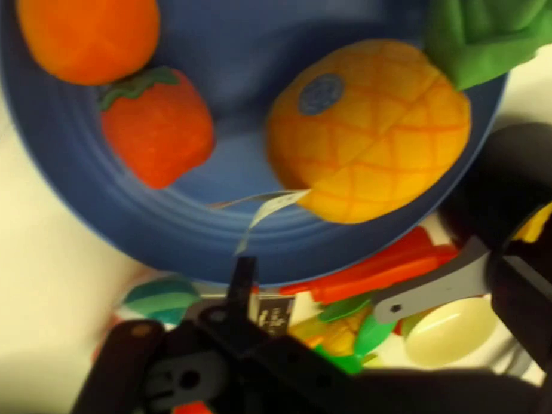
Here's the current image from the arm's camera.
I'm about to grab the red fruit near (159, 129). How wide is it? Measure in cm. The true width of the red fruit near (159, 129) is 4.9 centimeters.
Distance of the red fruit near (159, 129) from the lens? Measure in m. The red fruit near (159, 129) lies at roughly 0.199 meters from the camera.
